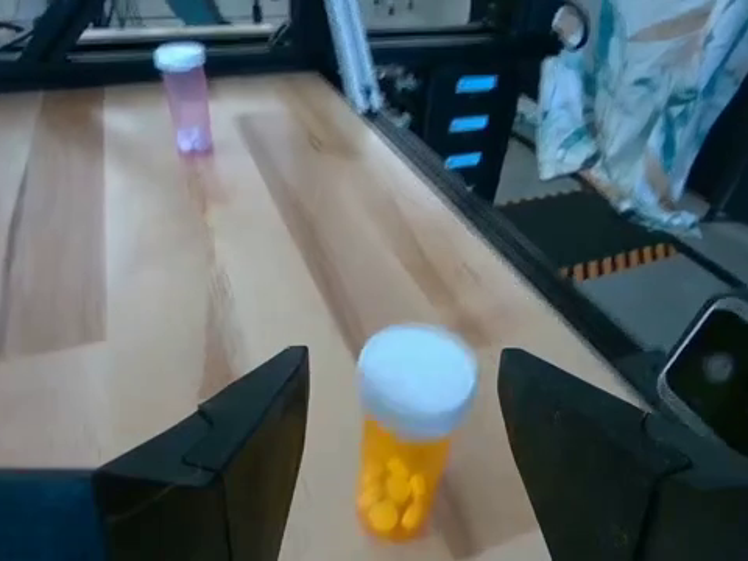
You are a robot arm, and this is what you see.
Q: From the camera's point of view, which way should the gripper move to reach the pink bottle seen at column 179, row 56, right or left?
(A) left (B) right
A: A
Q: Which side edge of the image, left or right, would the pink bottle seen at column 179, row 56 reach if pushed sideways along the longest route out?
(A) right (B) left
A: A
